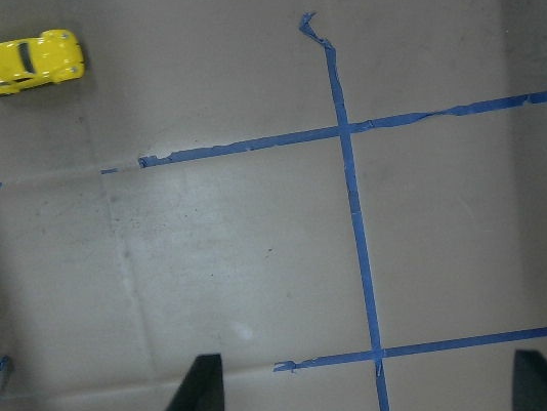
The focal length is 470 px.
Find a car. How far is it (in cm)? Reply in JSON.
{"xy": [38, 58], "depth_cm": 43.9}
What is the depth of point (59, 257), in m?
0.500
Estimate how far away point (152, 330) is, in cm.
51.1
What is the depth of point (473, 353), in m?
0.504
